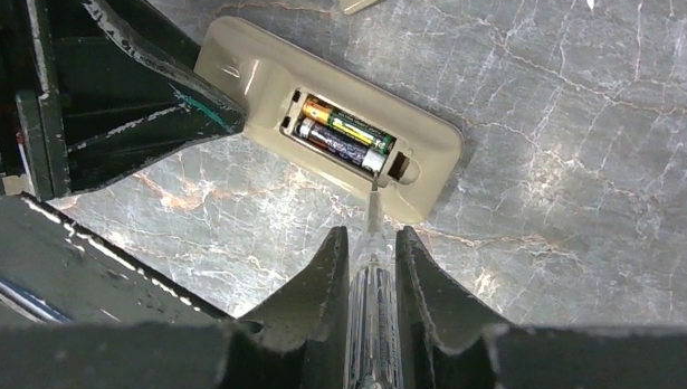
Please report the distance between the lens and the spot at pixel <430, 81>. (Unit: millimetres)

about 218 millimetres

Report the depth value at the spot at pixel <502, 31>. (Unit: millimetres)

about 204 millimetres

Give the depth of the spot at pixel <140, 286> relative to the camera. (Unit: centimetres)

about 29.7 centimetres

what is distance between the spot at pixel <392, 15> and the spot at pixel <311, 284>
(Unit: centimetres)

about 15.8 centimetres

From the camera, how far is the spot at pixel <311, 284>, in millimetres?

about 98 millimetres

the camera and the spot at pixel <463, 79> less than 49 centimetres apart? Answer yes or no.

yes

